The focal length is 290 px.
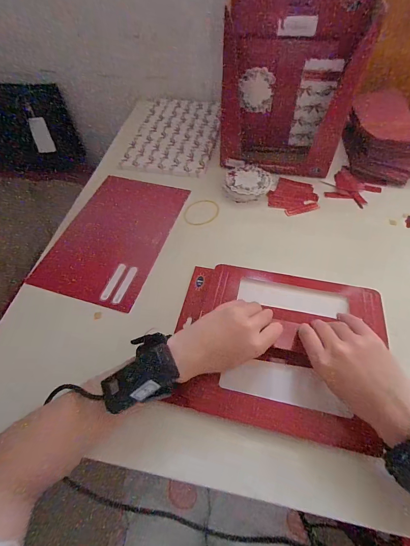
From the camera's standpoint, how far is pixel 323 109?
1.636ft

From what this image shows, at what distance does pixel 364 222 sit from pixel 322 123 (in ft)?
0.617

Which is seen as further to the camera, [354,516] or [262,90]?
[262,90]

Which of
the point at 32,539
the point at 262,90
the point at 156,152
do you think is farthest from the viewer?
the point at 156,152

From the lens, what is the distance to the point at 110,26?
551 mm

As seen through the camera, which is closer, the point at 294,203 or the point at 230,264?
the point at 230,264

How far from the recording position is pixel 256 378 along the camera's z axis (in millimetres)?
338

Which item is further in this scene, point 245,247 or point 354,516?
point 245,247

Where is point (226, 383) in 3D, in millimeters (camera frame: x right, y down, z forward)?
(24, 127, 338)

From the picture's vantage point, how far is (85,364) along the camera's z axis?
15.73 inches

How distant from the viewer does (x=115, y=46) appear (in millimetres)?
579

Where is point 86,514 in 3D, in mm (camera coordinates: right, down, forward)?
(-125, 254, 309)

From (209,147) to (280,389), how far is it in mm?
475

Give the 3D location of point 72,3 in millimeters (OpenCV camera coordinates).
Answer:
(-223, -455, 496)

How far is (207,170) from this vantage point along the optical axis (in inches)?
21.98

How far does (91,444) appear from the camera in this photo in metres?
0.310

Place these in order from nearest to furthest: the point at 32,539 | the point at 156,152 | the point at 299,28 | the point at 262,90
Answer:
the point at 32,539, the point at 299,28, the point at 262,90, the point at 156,152

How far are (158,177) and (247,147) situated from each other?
6.87 inches

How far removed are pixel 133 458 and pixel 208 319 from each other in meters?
0.178

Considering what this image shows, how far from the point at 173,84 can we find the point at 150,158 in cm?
23.3

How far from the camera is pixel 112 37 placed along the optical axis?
0.566 meters

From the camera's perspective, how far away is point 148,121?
0.642m

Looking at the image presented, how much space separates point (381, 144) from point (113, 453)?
24.20 inches
